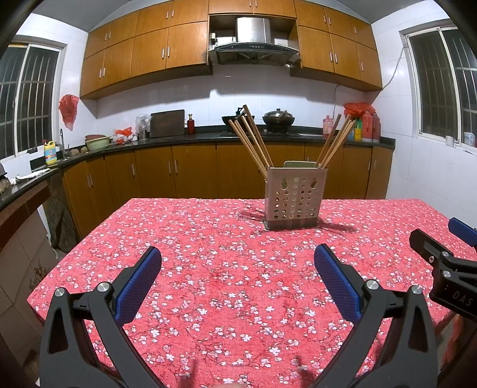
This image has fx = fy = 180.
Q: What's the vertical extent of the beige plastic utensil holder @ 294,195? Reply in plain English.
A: Its top is 0.137 m up.
